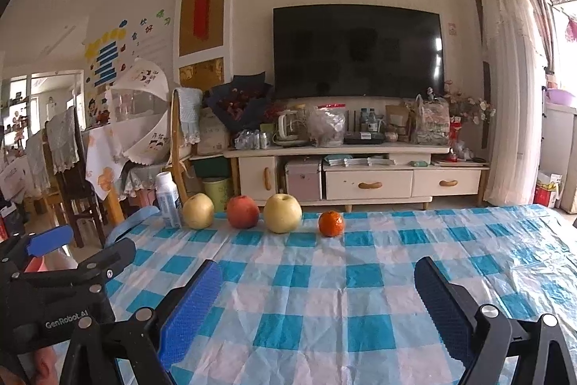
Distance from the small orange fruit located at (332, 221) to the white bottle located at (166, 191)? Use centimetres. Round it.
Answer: Straight line: 39 cm.
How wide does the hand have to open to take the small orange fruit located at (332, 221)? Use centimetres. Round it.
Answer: My estimate is 5 cm.
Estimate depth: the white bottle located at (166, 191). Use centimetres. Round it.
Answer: 49 cm from the camera.
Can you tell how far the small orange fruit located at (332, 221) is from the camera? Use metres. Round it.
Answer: That's 0.47 m.
